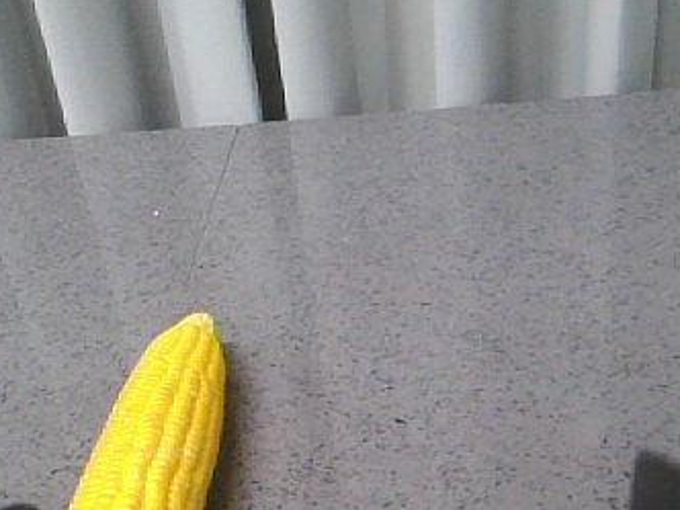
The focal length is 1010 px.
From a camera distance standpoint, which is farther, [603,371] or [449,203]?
[449,203]

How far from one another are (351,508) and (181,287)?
0.684 feet

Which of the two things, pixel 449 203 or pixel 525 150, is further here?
pixel 525 150

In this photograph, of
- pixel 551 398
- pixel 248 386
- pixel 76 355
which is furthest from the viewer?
pixel 76 355

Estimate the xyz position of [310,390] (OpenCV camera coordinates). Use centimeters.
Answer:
(-1.4, 6.5, 47.9)

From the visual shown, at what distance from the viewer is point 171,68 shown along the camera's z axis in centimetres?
78.4

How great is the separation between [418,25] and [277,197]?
7.17 inches

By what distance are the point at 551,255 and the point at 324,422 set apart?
18.2 cm

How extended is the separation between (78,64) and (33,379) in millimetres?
336

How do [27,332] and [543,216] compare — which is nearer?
[27,332]

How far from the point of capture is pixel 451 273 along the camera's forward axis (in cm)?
55.8

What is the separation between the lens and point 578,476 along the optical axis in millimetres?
413

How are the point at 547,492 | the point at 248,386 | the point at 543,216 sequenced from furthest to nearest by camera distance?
the point at 543,216 → the point at 248,386 → the point at 547,492

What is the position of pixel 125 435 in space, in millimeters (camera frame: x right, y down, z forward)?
(-83, 70, 389)

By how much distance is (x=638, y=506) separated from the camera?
115mm

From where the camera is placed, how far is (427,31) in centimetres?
74.4

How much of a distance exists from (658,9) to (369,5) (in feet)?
0.678

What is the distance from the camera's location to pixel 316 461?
43.6cm

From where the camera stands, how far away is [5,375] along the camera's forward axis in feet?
1.690

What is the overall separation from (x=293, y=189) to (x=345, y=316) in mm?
159

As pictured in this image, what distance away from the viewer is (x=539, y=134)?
27.82 inches

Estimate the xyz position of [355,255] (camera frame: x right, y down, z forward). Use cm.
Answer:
(0.9, 0.0, 58.6)

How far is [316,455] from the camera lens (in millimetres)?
438
